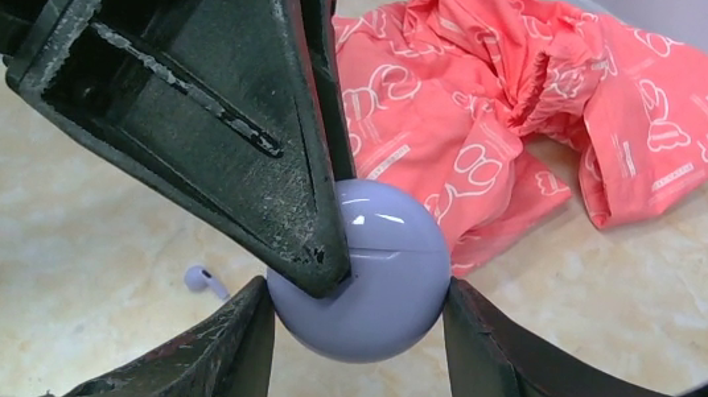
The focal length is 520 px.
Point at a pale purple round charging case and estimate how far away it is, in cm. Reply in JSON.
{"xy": [387, 306], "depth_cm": 13.0}
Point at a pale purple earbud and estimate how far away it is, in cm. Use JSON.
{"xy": [200, 280], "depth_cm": 34.3}
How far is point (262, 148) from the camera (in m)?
0.12
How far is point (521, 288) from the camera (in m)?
0.37
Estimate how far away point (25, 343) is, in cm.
31.7
